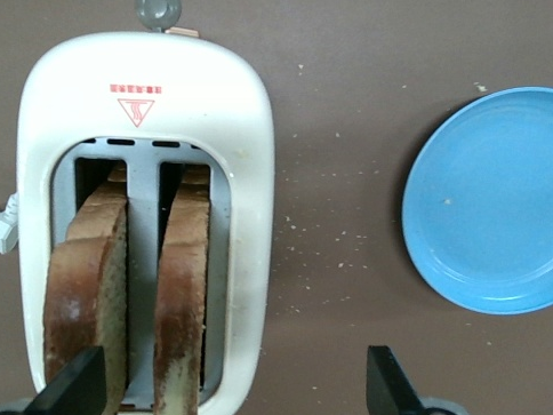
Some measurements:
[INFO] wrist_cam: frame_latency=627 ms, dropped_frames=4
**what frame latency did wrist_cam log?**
627 ms

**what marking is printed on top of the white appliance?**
There's a red triangle with a line of red characters above it.

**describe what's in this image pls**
A white toaster holding two pieces of bread sits on a brown, crumb-strewn surface with a blue plate to the right and dark gripper fingers at the bottom edge.

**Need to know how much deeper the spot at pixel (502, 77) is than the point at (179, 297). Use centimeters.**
21cm

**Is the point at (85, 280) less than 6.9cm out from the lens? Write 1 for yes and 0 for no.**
0

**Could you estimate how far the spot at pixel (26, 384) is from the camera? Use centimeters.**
41cm

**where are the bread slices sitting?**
They're in the slots of the white toaster.

